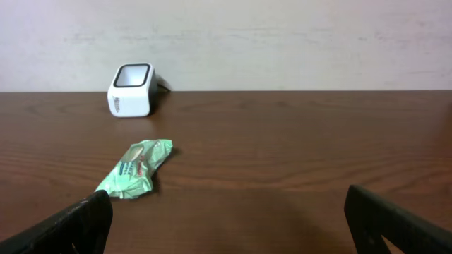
In gripper-forward terms, how far away is the crumpled teal packet @ (135, 169) from the tips?
Options: 1690 mm | 180 mm | 380 mm | 801 mm
Answer:
180 mm
Does reaching the crumpled teal packet @ (135, 169) mean moving the hand left or right?
Options: right | left
Answer:
left
